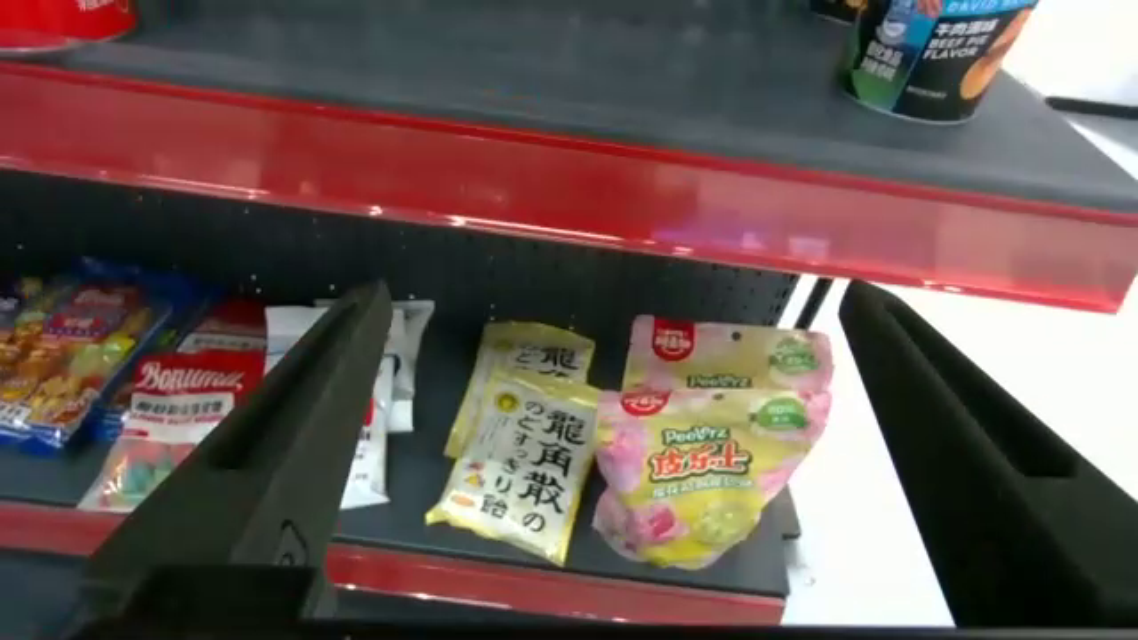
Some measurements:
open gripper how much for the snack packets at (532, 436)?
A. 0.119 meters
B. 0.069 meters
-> A.
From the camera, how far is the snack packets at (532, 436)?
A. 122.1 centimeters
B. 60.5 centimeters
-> B.
